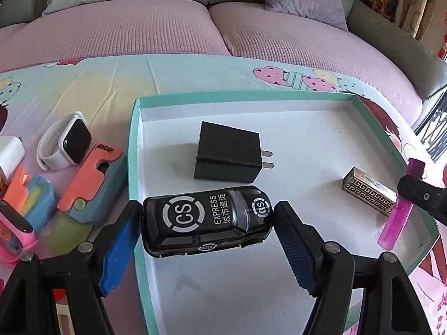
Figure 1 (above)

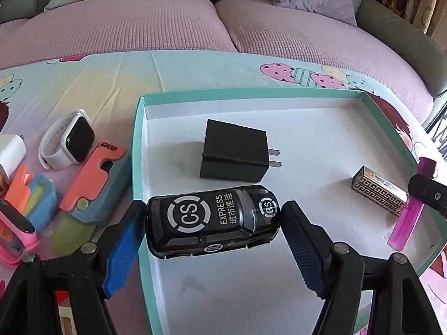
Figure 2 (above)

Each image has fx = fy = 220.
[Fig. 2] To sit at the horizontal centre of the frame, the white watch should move right.
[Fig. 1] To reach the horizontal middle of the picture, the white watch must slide right.
